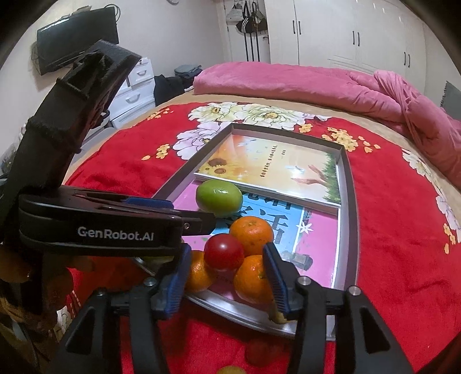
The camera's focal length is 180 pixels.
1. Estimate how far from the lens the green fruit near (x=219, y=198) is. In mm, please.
187 millimeters
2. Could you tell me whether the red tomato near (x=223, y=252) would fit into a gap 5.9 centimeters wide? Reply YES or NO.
YES
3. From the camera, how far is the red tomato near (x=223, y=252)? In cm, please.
12.8 centimeters
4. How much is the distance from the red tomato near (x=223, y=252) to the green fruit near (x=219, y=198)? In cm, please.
7.2 centimeters
